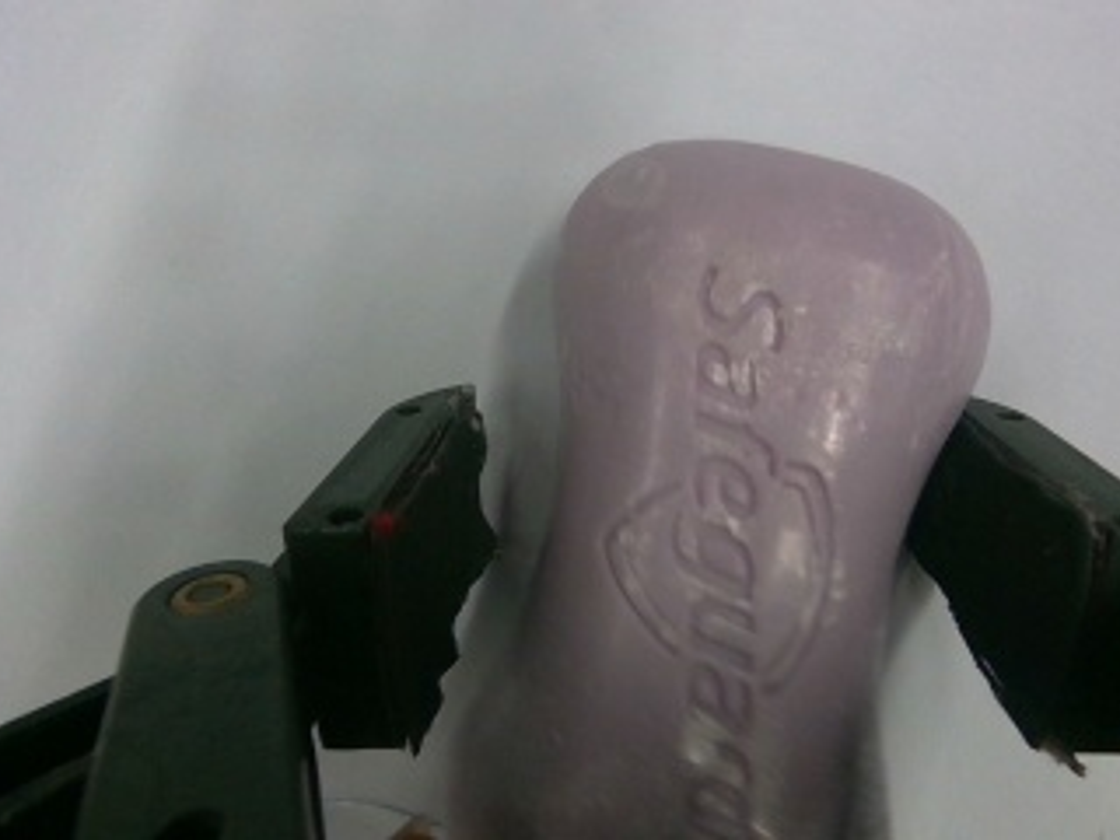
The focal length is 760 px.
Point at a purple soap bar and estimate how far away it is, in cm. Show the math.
Location: (775, 309)
Edge pixels: (561, 481), (898, 549)
Span in the image = sqrt((898 - 561)**2 + (549 - 481)**2) = 344 px
True span ~ 3.5 cm
Depth = focal length * true span / span in the image = 760 * 3.5 / 344 = 7.7 cm
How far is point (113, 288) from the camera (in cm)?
11.2
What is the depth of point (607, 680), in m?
0.07
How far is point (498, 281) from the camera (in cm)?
11.1
